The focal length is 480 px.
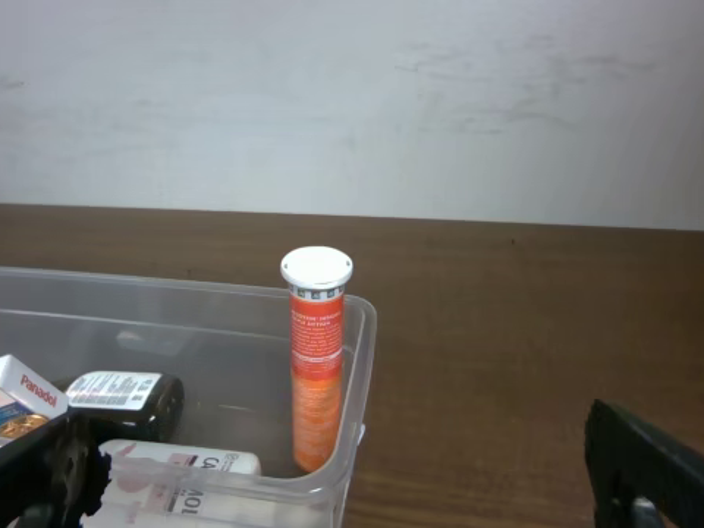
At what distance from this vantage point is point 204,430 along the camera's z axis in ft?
1.030

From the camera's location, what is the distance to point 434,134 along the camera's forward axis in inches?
22.76

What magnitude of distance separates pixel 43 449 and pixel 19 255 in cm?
57.5

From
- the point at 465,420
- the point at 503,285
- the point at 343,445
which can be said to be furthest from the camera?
the point at 503,285

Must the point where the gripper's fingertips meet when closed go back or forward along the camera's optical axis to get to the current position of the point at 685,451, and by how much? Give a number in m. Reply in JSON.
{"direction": "back", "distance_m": 0.018}

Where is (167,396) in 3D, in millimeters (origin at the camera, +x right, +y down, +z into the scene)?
(-120, 87, 302)

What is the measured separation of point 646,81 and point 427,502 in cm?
50.1

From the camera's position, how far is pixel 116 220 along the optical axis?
626 mm

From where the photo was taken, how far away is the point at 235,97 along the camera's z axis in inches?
22.99

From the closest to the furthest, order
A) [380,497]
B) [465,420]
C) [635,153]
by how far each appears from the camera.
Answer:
[380,497] < [465,420] < [635,153]

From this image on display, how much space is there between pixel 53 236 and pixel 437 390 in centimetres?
51.4

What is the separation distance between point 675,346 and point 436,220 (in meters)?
0.297

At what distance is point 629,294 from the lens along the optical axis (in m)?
0.471

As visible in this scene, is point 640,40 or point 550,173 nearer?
point 640,40

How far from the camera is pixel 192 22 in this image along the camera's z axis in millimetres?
549

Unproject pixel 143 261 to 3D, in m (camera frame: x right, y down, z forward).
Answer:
(-0.237, -0.002, 0.524)

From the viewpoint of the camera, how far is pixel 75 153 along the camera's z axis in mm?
643

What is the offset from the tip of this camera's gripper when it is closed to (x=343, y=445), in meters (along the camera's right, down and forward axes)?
(0.003, 0.037, 0.093)

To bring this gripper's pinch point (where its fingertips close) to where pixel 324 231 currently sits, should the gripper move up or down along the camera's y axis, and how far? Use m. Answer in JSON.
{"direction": "up", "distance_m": 0.076}

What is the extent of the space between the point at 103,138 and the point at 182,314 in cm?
45.0

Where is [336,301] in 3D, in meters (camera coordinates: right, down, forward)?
(-0.008, 0.018, 0.229)

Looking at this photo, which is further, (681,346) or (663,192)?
(663,192)

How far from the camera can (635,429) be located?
8.3 cm

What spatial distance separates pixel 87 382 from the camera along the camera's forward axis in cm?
30.1

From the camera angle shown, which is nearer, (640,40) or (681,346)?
(681,346)

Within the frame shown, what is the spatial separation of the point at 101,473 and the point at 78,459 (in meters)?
0.013

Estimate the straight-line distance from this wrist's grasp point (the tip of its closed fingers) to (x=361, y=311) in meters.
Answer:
0.169
